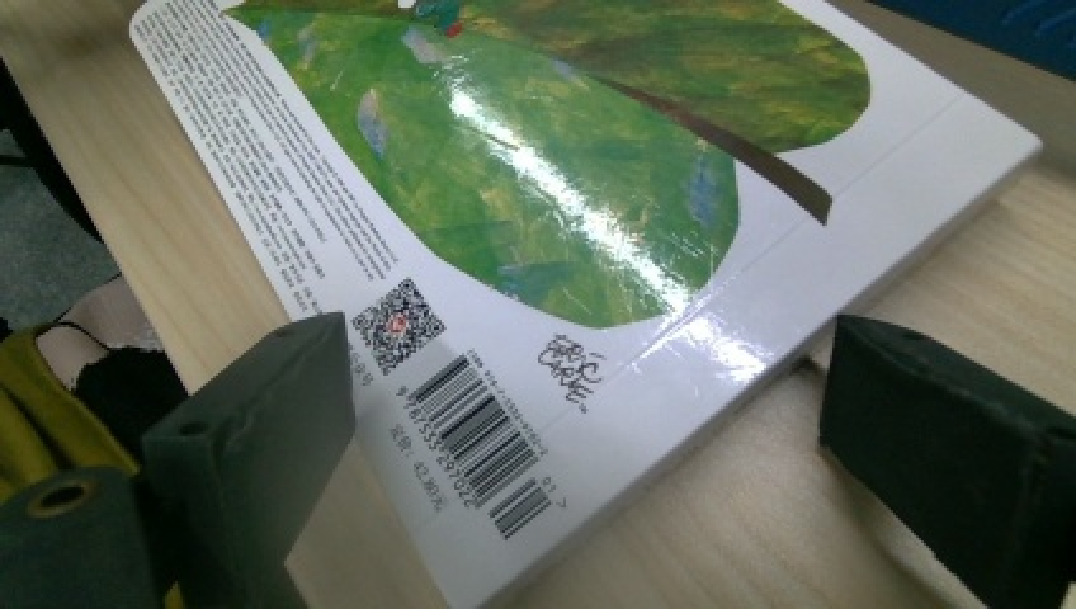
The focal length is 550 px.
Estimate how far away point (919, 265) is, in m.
0.11
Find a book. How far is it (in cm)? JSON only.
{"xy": [587, 194], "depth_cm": 10.5}
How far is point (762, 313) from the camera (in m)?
0.09
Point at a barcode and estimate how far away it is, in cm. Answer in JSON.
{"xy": [483, 442], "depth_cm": 8.9}
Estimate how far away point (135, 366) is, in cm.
21.6
